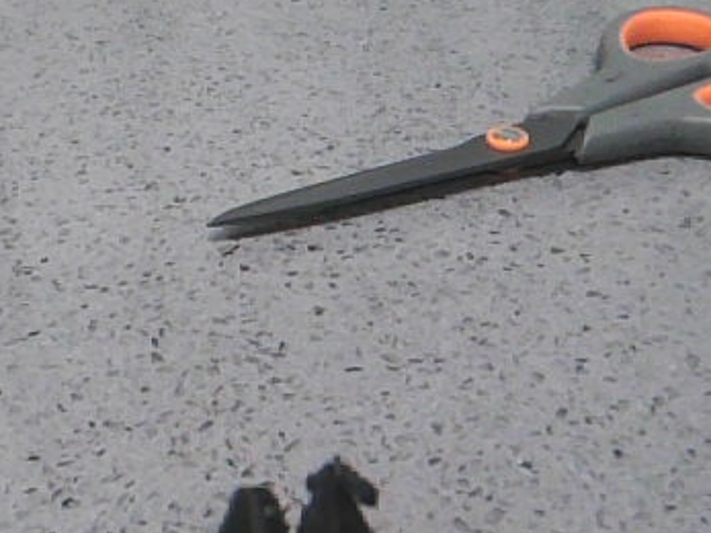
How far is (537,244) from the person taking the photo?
9.29 inches

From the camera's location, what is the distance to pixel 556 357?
0.203m

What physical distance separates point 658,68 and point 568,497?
0.160m

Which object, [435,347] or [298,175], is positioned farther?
[298,175]

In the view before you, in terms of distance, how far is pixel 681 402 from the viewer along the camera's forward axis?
194 millimetres

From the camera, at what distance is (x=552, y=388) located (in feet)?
0.640

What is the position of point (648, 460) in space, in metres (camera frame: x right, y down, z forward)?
(0.051, 0.034, 0.181)

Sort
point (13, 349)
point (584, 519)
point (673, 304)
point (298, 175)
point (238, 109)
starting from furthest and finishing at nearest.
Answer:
point (238, 109) → point (298, 175) → point (673, 304) → point (13, 349) → point (584, 519)

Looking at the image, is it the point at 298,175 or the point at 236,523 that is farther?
the point at 298,175

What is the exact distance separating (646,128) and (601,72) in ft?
0.106

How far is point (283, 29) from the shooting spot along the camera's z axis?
1.085 ft

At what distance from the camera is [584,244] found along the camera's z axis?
0.237 metres

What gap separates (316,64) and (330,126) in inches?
1.54

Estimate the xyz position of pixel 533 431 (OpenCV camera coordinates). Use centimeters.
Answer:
(3.2, 3.0, 18.5)

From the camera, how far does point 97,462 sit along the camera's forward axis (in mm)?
173

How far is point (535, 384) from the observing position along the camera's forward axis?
19.6 cm

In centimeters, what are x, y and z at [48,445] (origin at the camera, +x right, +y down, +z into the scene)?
(-5.4, 3.2, 17.6)

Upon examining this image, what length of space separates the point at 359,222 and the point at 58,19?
152mm

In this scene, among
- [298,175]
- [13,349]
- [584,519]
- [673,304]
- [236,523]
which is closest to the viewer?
[236,523]

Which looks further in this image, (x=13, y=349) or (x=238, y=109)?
(x=238, y=109)

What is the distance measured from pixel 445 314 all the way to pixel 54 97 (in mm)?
140

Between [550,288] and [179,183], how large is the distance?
0.309ft

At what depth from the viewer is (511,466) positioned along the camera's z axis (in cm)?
17.8
